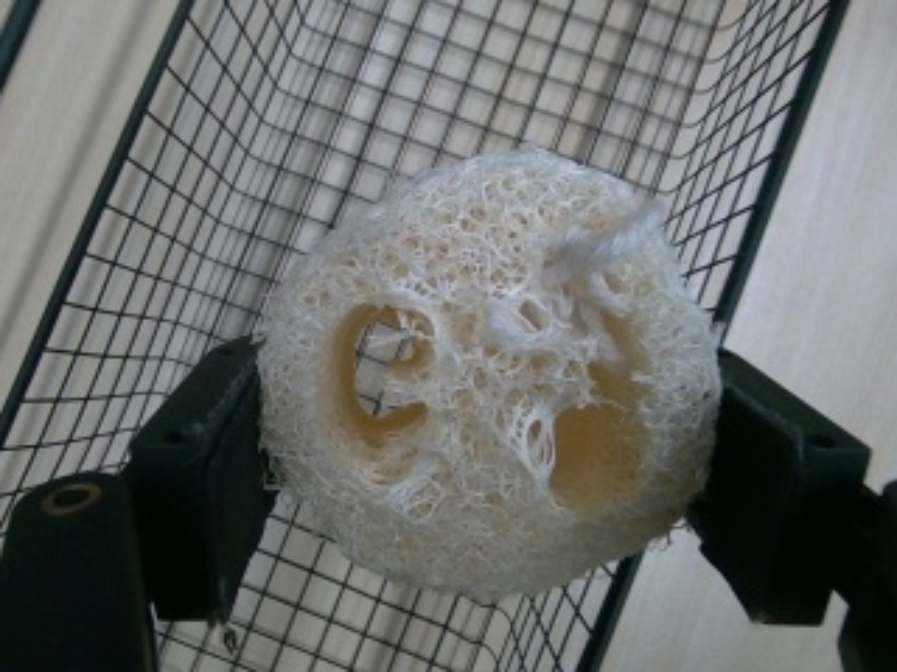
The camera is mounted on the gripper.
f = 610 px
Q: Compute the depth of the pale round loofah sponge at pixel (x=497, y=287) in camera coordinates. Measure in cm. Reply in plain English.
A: The distance between the lens and the pale round loofah sponge at pixel (x=497, y=287) is 7.8 cm.
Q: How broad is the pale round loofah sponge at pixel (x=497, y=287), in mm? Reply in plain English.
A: The pale round loofah sponge at pixel (x=497, y=287) has a width of 60 mm.
